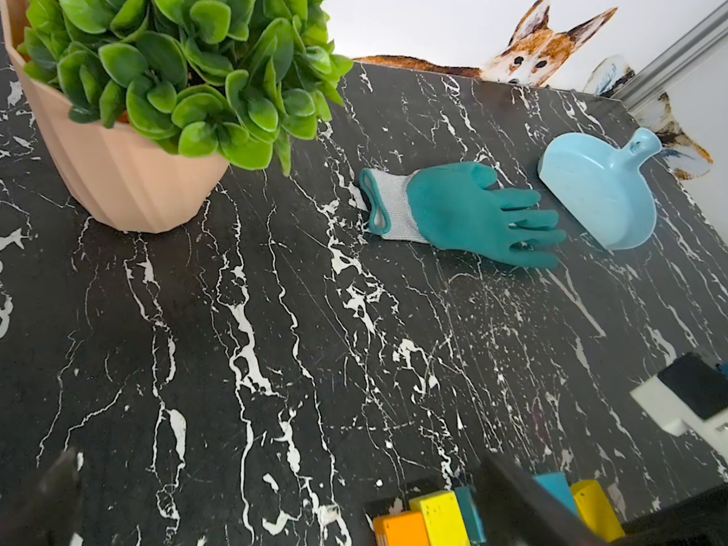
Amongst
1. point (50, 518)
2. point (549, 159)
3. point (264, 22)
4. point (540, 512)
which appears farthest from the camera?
point (549, 159)

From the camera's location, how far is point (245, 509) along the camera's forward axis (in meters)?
0.237

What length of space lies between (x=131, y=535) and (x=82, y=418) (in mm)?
64

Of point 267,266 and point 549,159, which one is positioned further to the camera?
point 549,159

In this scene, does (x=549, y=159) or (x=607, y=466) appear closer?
(x=607, y=466)

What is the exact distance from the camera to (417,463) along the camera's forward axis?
0.305 m

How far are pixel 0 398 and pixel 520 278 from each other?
1.403ft

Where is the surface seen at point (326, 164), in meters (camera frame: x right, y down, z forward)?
(-0.038, -0.097, 0.380)

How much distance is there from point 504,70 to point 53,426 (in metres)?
0.659

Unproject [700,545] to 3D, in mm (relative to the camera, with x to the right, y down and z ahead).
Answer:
(180, 140, 278)

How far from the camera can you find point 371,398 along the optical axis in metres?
0.306

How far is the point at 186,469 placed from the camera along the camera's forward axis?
228mm

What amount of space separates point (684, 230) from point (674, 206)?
39 millimetres

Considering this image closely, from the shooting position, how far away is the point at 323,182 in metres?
0.369

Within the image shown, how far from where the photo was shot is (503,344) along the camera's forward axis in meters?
0.391

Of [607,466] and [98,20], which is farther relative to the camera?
[607,466]

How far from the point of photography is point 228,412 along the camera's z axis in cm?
25.2

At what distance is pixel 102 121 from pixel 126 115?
2.3 cm

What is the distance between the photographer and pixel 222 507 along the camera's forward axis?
231 millimetres

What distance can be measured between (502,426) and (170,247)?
286 mm

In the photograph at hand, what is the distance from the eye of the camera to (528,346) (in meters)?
0.404

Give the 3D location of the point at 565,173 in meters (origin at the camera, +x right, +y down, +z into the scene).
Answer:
(0.237, -0.117, 0.553)

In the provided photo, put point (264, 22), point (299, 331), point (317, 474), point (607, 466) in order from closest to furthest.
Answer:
point (264, 22)
point (317, 474)
point (299, 331)
point (607, 466)
